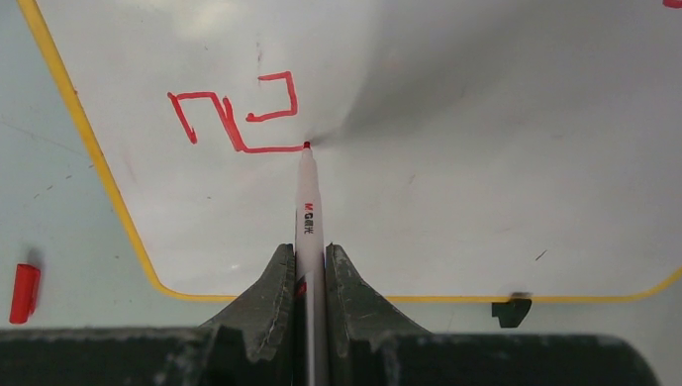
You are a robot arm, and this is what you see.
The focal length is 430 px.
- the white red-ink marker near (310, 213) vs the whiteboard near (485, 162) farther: the whiteboard
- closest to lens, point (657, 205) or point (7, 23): point (657, 205)
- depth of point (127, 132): 0.182 metres
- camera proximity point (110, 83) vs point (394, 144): point (110, 83)
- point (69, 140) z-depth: 0.297 metres
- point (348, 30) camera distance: 0.157 metres
